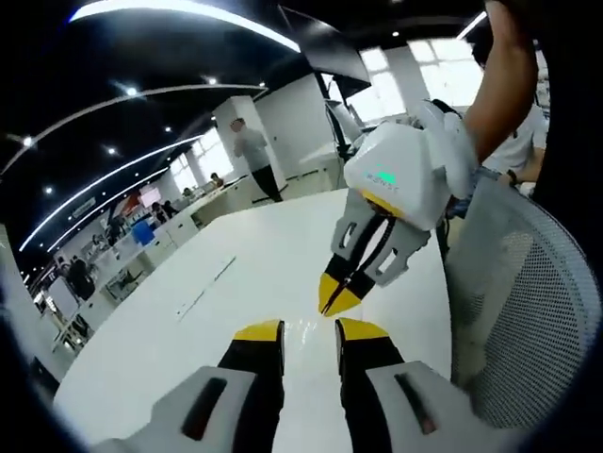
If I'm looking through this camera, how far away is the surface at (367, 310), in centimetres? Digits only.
28.9
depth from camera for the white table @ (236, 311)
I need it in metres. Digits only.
0.391
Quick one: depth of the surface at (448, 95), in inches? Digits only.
111.8
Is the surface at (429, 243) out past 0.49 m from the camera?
No.
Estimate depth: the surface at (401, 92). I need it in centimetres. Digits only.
333.5
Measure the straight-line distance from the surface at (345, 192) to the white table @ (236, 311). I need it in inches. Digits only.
24.2
